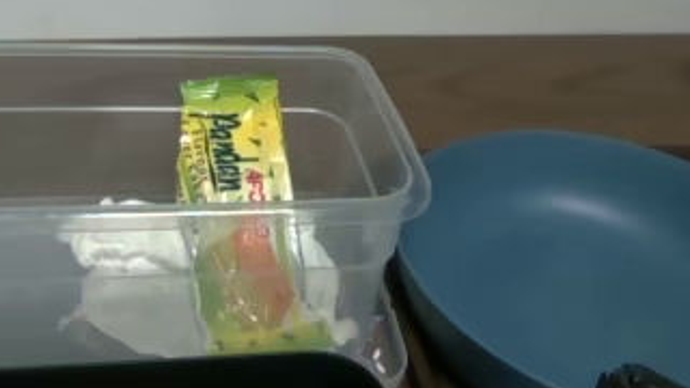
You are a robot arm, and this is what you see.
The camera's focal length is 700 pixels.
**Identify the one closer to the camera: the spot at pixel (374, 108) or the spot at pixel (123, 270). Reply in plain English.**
The spot at pixel (123, 270) is nearer.

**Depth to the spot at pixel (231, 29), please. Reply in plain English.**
Roughly 0.597 meters.

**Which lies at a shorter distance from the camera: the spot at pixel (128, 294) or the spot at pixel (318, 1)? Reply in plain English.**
The nearer one is the spot at pixel (128, 294).

